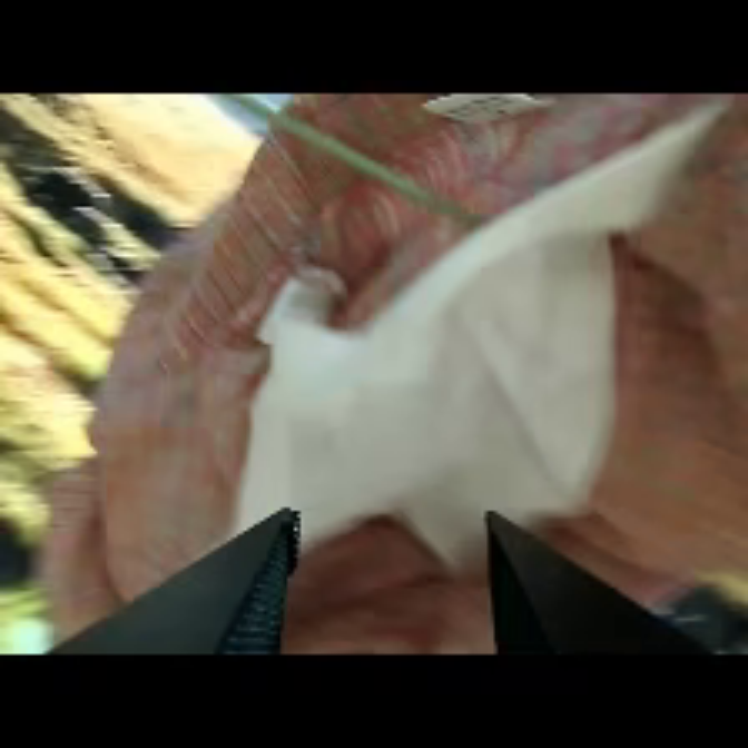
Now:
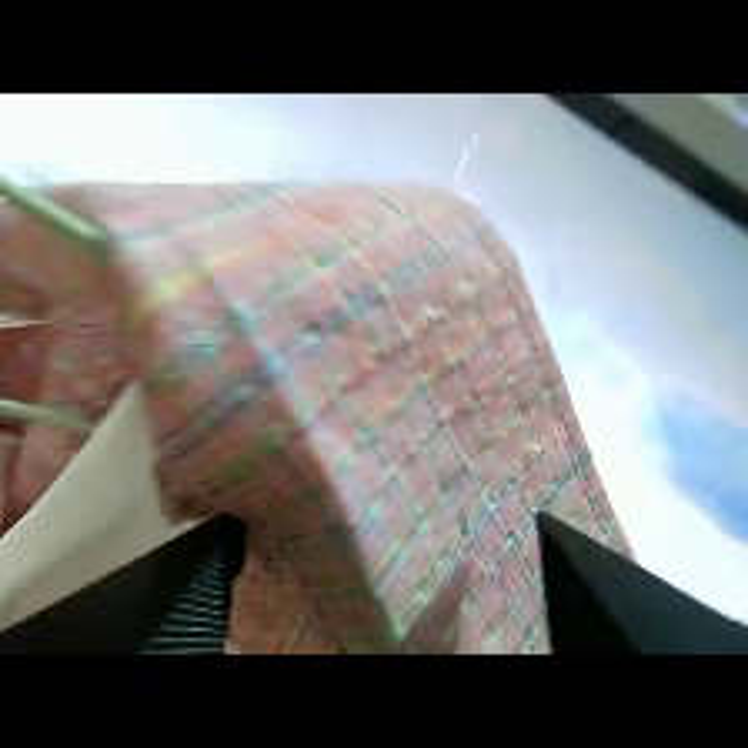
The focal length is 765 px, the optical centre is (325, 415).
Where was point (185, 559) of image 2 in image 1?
on the gripper
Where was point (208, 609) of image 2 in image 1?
on the gripper
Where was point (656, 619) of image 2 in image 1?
on the gripper
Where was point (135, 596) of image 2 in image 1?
on the gripper
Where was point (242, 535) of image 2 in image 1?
on the gripper
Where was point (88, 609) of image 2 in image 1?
on the gripper
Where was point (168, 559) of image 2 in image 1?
on the gripper
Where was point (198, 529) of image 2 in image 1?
on the gripper
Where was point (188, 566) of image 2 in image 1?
on the gripper
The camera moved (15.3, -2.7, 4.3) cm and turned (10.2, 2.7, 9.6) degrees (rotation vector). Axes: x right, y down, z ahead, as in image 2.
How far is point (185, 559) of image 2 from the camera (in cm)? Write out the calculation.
Match in image 1: it moves with the camera, so can't triangulate
Estimated depth ≈ 13.7 cm
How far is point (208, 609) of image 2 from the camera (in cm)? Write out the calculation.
Match in image 1: it moves with the camera, so can't triangulate
Estimated depth ≈ 14.3 cm
